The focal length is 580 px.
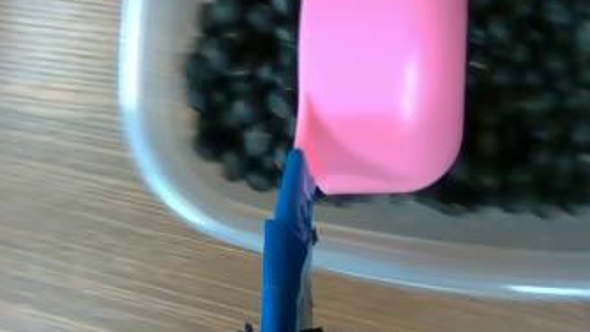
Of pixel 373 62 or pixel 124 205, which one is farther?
pixel 124 205

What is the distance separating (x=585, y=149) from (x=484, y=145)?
3.0 centimetres

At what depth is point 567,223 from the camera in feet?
0.56

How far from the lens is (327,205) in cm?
16.7

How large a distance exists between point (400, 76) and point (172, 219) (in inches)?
5.33

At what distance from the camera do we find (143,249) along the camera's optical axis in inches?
9.23

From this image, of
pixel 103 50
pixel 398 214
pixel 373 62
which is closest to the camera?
pixel 373 62

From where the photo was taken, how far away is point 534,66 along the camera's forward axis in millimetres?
176

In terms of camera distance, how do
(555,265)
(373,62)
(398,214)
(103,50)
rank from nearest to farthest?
(373,62) → (555,265) → (398,214) → (103,50)

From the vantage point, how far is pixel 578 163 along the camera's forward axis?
0.573 feet

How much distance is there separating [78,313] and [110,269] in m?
0.03

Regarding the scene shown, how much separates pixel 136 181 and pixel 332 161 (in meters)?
0.12

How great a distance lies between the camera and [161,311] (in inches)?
9.31

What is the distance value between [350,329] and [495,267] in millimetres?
91

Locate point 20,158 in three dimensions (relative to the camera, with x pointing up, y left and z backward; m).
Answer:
(0.003, 0.115, -0.238)

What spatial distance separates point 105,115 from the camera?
0.755 feet

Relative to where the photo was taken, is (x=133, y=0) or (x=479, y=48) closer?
(x=133, y=0)

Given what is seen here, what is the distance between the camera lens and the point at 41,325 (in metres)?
0.25

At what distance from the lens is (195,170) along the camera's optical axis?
158 mm

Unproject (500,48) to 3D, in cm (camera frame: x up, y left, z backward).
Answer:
(3.6, -6.3, -17.5)

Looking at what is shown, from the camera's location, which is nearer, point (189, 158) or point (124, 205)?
point (189, 158)

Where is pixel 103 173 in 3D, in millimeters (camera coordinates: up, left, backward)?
(-3, 78, -233)

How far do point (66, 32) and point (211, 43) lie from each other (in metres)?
0.10
